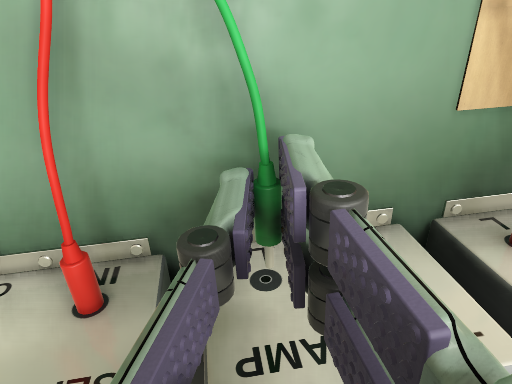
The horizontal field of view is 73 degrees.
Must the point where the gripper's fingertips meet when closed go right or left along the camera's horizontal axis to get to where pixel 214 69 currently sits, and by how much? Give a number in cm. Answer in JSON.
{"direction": "left", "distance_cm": 2.3}

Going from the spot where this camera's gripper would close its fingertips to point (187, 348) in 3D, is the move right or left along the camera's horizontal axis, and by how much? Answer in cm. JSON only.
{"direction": "left", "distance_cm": 1.9}

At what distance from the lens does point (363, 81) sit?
0.564 feet

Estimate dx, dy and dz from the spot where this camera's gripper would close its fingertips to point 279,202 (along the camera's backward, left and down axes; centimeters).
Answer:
(-0.9, -0.5, -0.1)

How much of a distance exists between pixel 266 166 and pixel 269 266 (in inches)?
1.97

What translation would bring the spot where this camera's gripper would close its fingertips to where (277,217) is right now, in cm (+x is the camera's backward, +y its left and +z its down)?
(-1.1, -0.4, 0.5)

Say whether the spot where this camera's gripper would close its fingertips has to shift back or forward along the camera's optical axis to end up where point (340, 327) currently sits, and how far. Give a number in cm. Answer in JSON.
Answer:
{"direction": "back", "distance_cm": 4.5}

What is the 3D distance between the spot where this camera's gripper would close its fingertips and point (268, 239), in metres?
0.02

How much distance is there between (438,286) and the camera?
6.52 inches

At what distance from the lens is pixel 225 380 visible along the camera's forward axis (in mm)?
128

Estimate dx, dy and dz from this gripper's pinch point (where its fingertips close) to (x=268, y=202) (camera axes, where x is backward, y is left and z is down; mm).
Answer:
(-6, -1, -1)

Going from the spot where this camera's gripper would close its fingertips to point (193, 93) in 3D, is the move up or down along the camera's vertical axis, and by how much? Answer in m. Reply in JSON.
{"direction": "up", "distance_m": 0.052}

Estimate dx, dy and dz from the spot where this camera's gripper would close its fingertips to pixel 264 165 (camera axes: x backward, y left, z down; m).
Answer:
(-0.003, 0.001, -0.016)

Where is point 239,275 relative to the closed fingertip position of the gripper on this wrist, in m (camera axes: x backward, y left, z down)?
(0.024, 0.010, 0.020)

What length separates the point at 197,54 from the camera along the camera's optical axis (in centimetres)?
15.4

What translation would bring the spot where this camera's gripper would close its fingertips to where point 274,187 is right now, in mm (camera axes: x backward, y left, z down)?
(-4, -3, -7)

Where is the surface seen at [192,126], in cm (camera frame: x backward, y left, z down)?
(-16.9, 3.1, -3.2)

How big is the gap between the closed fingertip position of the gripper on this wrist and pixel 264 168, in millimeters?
15
